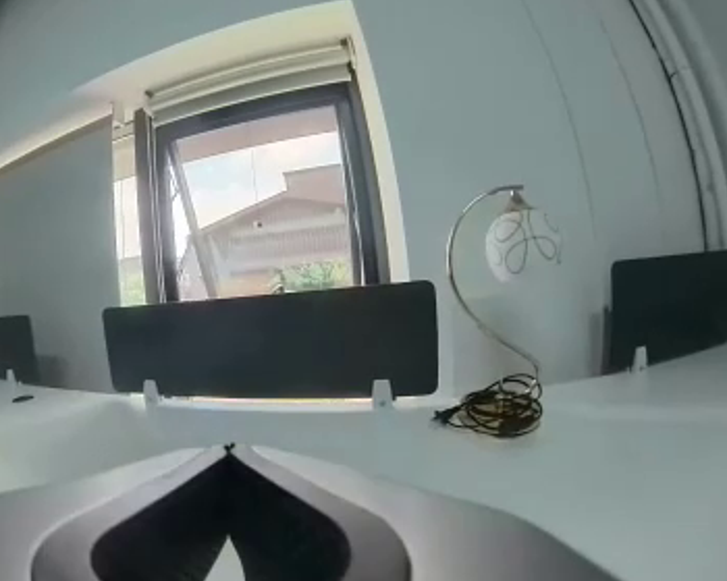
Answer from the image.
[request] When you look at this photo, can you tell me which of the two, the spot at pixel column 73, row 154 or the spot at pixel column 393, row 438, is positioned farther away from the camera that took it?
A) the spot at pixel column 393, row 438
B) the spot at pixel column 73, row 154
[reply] B
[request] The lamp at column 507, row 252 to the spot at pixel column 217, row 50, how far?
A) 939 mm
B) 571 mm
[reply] A
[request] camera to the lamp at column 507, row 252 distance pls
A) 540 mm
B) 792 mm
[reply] A
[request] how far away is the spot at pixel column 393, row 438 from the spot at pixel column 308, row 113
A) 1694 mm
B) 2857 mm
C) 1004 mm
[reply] C
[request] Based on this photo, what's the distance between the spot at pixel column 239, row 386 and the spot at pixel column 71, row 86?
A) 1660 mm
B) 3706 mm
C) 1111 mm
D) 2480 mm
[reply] C
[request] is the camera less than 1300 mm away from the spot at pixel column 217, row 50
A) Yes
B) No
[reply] A
